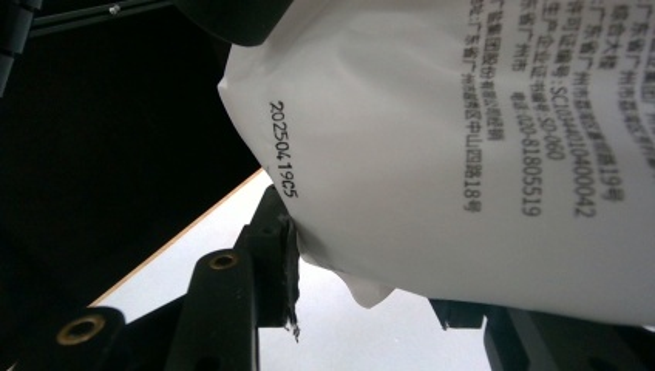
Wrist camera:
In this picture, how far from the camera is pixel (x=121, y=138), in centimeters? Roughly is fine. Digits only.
91

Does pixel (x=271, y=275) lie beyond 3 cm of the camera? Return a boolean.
True

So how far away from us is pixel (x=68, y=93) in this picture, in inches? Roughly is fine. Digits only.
32

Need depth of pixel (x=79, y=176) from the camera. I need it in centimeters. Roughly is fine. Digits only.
83

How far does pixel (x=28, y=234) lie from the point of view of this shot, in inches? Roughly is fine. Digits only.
30

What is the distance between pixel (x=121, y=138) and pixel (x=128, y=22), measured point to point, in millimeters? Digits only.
325

